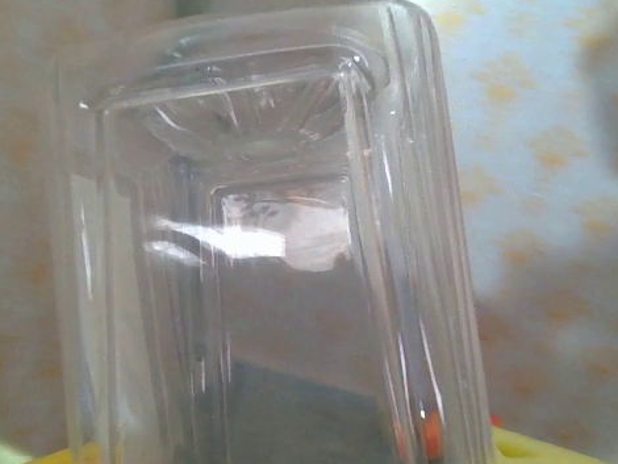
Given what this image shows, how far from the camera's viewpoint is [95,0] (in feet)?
1.567

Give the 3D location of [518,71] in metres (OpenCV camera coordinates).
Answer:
(0.216, -0.165, 0.544)

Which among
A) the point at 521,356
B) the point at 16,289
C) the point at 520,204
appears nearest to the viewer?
the point at 16,289

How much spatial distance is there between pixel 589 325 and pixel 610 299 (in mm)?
42

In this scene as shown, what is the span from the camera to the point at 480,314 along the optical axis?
66.7cm

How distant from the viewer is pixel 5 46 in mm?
397

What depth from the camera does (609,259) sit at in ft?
1.937

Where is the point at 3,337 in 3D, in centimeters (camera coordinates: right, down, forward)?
(-28.1, 9.7, 46.3)

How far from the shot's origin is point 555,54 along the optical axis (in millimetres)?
527

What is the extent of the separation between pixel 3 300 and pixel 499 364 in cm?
59.0

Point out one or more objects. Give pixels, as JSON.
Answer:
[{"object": "clear square-sided bottle", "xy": [266, 283]}]

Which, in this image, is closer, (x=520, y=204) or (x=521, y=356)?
(x=520, y=204)

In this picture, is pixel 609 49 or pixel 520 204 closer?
pixel 609 49

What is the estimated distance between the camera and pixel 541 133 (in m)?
0.560

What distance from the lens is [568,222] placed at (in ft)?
1.930

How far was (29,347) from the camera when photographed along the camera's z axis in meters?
0.501

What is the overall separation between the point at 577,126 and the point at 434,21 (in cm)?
18.5

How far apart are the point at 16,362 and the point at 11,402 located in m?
0.043
